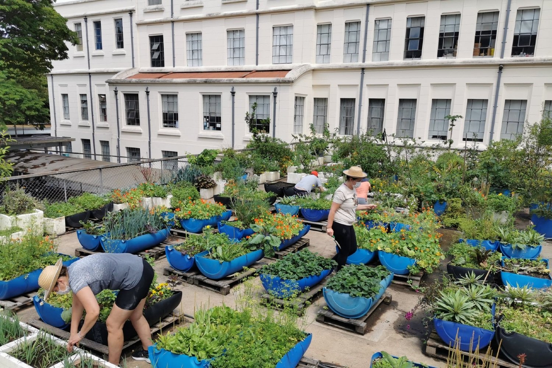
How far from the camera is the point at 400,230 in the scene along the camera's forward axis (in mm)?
7211

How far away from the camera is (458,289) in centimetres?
522

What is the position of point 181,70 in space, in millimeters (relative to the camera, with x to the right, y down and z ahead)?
(-5605, -6719, 22125)

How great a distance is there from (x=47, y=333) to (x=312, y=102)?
17.1 metres

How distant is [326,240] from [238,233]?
2.27 m

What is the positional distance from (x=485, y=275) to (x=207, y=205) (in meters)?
5.99

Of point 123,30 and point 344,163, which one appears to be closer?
point 344,163

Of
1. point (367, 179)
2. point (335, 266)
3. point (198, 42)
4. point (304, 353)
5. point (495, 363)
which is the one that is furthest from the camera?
point (198, 42)

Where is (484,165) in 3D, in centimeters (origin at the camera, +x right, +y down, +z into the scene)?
(646, -56, 1155)

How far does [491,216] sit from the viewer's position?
862 cm

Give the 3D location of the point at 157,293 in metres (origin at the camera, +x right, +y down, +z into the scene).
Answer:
(-1.65, 1.52, 5.19)

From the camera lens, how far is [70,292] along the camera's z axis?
4.35 m

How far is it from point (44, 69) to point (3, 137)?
42.7ft

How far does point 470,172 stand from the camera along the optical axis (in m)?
11.5

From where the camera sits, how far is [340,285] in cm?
539

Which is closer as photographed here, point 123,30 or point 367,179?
point 367,179

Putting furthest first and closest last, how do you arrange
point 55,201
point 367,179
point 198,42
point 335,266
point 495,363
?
point 198,42
point 367,179
point 55,201
point 335,266
point 495,363

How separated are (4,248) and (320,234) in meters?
6.53

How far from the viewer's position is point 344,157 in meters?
14.7

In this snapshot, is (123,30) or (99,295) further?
(123,30)

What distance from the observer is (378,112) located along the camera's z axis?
18.2 metres

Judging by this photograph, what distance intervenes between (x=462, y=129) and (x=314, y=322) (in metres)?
14.2

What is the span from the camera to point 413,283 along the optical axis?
6.48 metres
